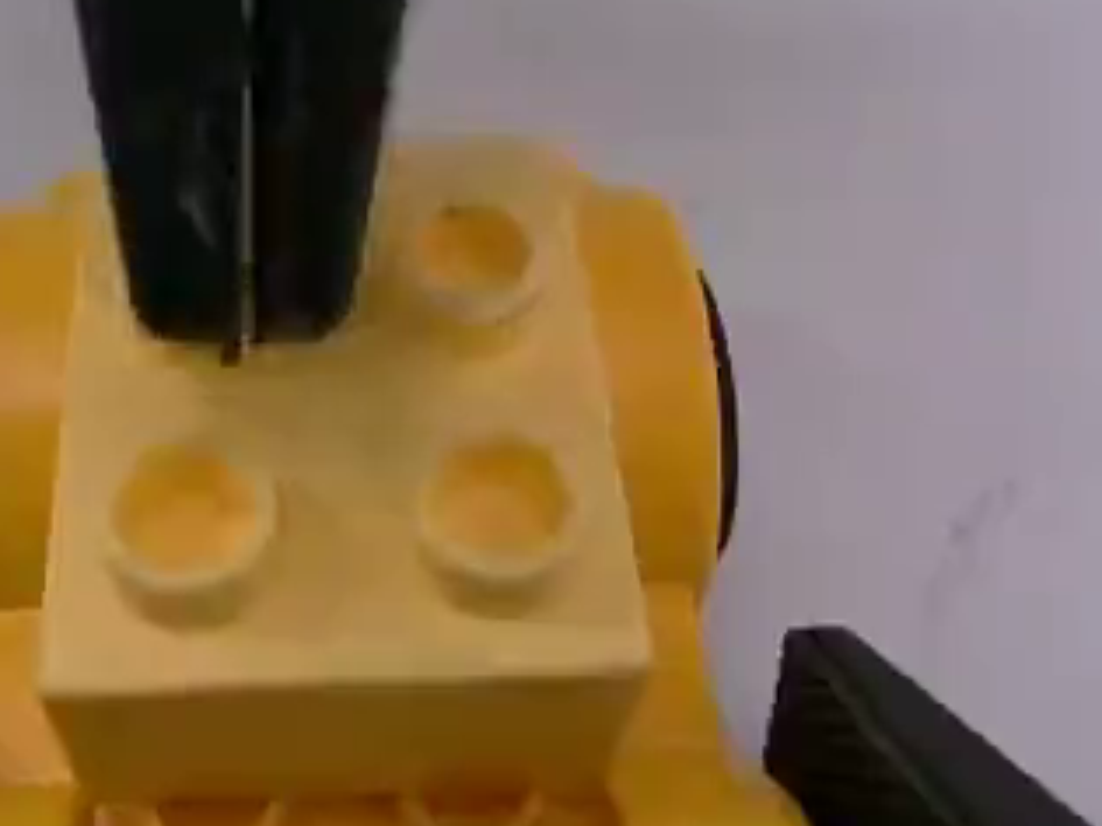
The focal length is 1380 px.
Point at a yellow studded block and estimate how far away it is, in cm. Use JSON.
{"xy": [341, 575], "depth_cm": 7.5}
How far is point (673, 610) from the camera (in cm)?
9.6
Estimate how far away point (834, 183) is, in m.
0.15
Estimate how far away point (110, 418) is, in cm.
8.2
